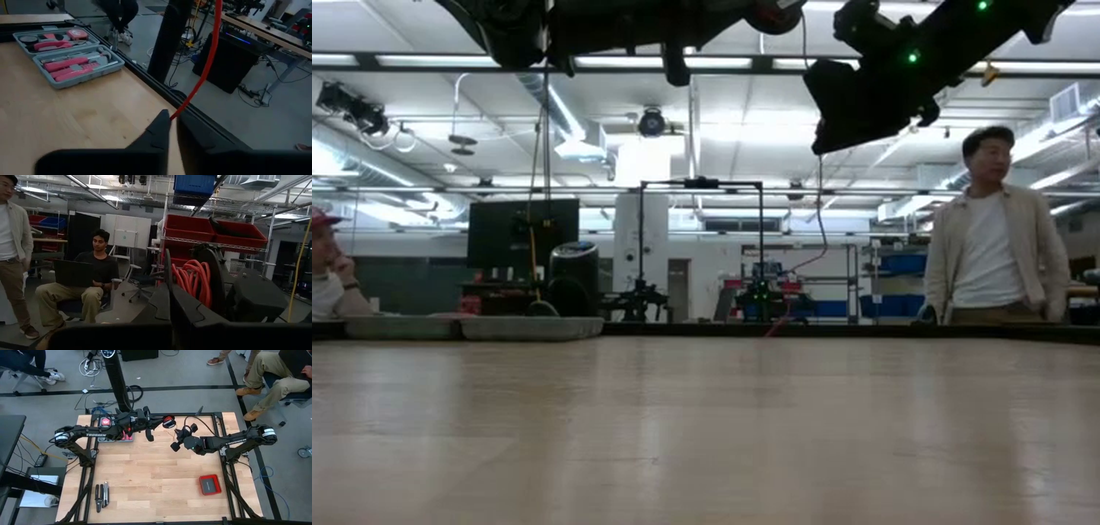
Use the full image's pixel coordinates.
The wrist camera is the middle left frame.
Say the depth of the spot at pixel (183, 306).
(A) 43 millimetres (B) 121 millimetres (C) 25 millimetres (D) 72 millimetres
D
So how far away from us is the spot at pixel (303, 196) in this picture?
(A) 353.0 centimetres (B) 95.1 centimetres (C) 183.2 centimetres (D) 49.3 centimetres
A
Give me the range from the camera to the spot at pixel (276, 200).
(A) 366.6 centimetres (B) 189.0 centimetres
A
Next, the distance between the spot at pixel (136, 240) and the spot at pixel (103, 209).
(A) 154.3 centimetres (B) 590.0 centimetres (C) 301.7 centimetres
A
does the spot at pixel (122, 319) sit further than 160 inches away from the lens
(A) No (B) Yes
A
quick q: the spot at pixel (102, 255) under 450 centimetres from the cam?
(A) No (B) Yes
B
